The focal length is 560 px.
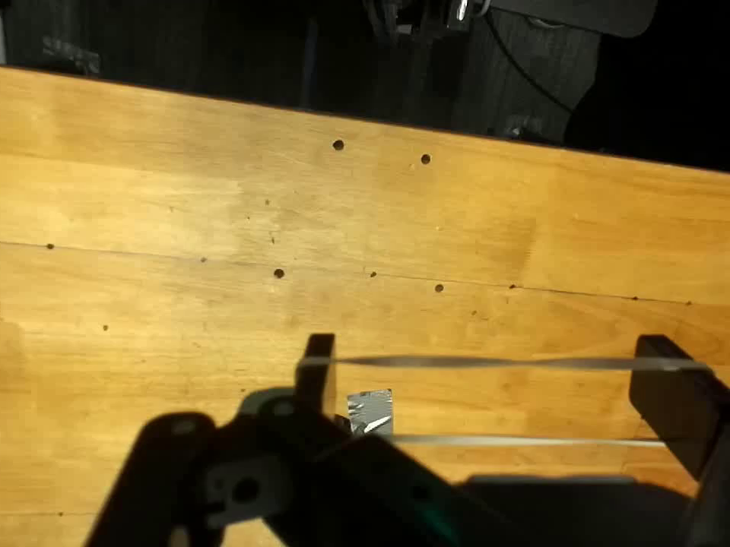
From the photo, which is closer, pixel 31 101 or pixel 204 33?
pixel 31 101

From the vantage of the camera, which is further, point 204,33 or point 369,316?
point 204,33

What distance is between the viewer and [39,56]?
1172 mm

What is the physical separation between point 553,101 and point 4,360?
4.022ft

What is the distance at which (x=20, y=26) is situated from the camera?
1.149 meters

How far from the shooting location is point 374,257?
1.745 feet

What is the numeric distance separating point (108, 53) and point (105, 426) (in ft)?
2.986

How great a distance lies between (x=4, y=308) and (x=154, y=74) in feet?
2.778

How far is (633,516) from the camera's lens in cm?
8.7

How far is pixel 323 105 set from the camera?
127.7cm

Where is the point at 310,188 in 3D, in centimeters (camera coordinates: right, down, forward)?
(-4.8, -7.6, 49.8)

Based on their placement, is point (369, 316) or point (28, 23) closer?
point (369, 316)

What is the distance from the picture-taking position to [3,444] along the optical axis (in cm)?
56.4

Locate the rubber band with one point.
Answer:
(445,362)

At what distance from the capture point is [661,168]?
0.531 metres

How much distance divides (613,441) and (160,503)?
683mm

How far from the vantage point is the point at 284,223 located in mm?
507

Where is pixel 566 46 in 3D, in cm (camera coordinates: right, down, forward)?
(46.8, -52.7, 128.4)
